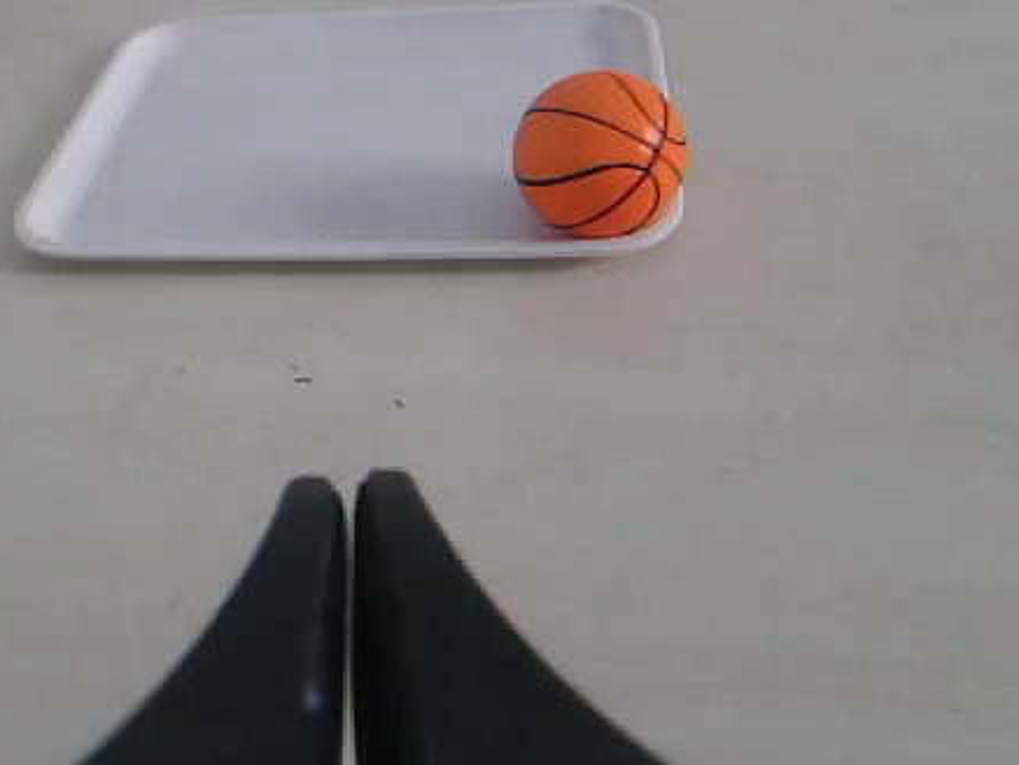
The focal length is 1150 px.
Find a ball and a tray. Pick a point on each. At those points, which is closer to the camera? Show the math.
Ball: at (600, 152), depth ≈ 38.2 cm
Tray: at (306, 136), depth ≈ 50.3 cm
Depths: 38.2 < 50.3
Closer to the camera: ball
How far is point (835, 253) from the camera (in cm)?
40.1
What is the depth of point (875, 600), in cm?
29.4
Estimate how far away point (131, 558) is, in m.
0.333
